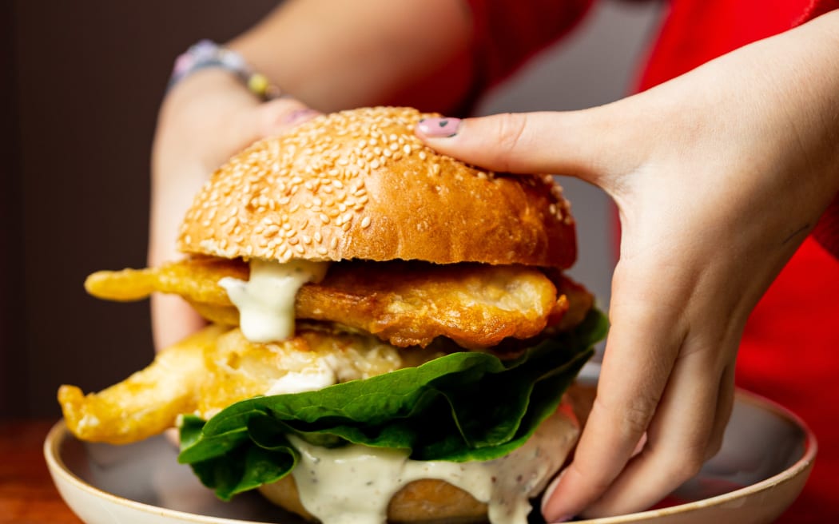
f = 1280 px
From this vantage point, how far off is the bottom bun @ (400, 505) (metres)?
Approximately 0.355 metres.
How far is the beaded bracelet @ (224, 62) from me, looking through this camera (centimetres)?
Maybe 52.9 centimetres.
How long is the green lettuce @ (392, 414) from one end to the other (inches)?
I'd guess 4.9 inches.
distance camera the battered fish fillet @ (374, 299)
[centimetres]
Roughly 35.1 centimetres from the viewpoint.
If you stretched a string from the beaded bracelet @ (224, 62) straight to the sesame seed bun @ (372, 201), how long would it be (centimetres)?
Just about 20.8 centimetres.
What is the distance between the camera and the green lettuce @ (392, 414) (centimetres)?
34.9 centimetres or so.
